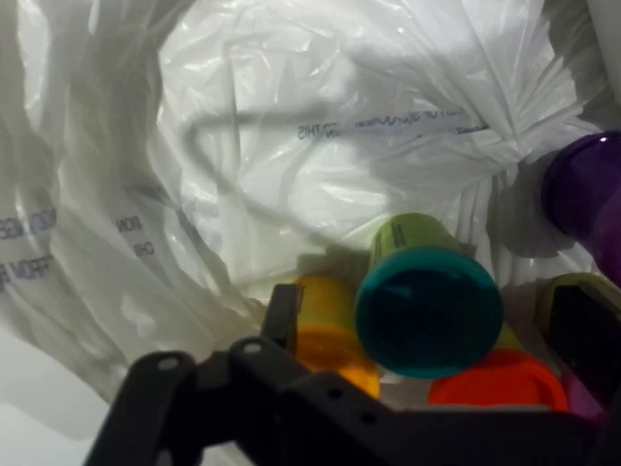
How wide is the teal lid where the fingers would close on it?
4.7 centimeters.
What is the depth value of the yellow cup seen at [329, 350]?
16.9 centimeters.
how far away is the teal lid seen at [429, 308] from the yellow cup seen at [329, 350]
3.9 centimeters.
